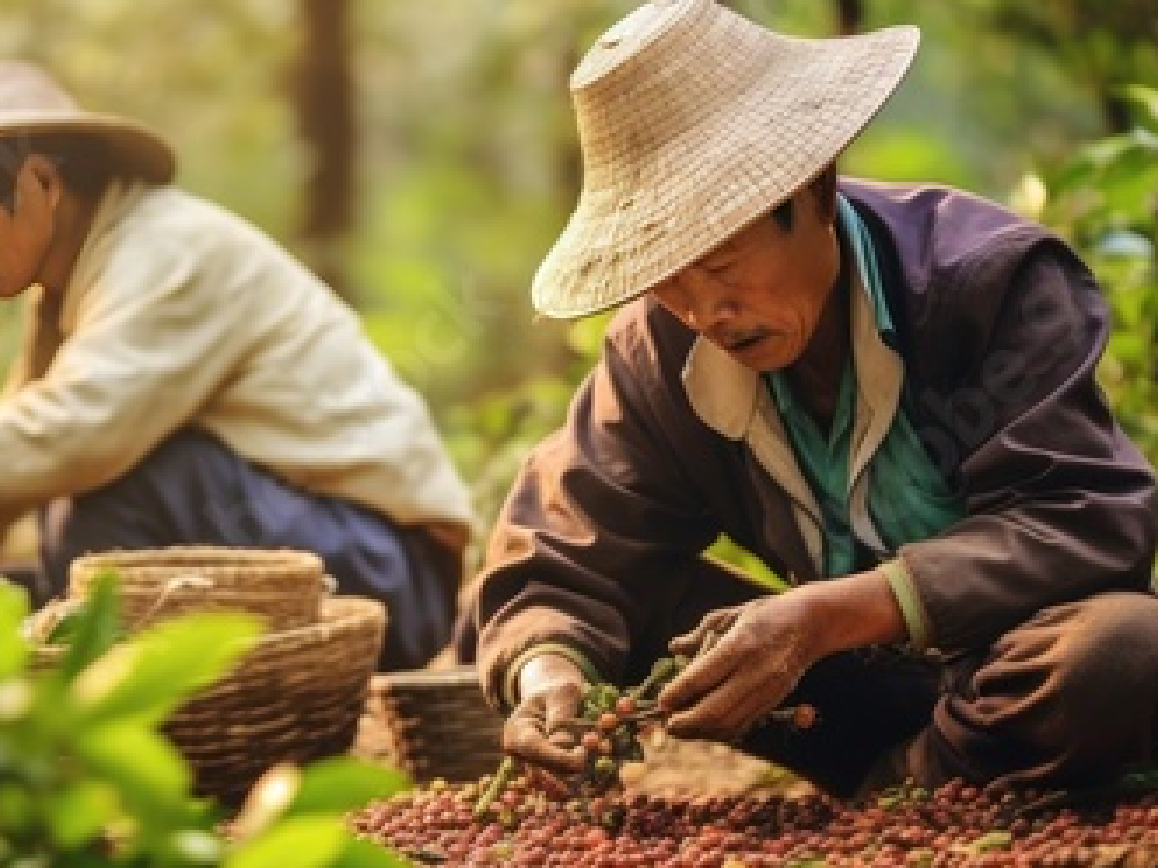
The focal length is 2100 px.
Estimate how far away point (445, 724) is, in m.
3.691
